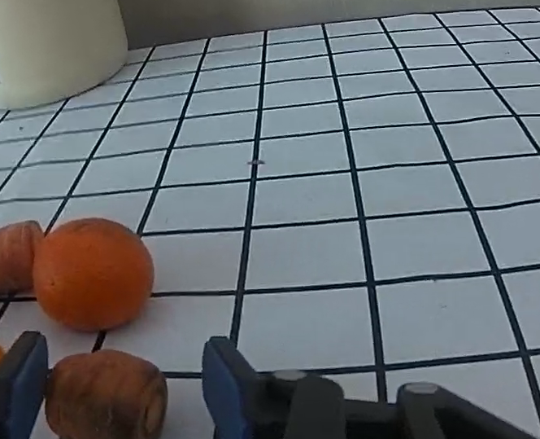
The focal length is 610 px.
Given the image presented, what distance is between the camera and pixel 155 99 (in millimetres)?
392

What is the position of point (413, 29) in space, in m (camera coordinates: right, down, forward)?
(0.114, -0.141, 0.440)

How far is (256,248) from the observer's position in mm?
241

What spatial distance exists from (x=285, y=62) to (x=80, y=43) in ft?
0.480

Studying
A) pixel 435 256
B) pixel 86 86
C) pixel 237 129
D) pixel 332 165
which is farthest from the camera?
pixel 86 86

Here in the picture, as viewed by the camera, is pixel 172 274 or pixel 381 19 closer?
pixel 172 274

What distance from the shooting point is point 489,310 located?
0.644ft

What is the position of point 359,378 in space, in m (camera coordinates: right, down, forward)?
(0.029, 0.048, 0.180)

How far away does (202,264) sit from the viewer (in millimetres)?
238

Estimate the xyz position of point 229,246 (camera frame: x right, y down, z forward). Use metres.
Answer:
(-0.016, 0.011, 0.246)

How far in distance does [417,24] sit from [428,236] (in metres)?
0.275

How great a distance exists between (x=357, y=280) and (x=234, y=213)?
0.070m

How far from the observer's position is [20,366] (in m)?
0.105

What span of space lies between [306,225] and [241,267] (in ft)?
0.118

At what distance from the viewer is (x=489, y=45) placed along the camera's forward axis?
397 mm

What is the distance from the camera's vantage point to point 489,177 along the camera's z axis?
26.3cm

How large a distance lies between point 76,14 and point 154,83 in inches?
2.94

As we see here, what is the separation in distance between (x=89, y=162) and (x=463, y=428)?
281 millimetres

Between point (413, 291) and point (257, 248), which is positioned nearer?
point (413, 291)

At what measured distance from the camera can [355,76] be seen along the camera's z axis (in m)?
0.379

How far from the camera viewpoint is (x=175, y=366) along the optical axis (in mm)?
192

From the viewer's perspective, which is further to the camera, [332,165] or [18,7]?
[18,7]

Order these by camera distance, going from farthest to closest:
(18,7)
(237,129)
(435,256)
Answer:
(18,7) → (237,129) → (435,256)
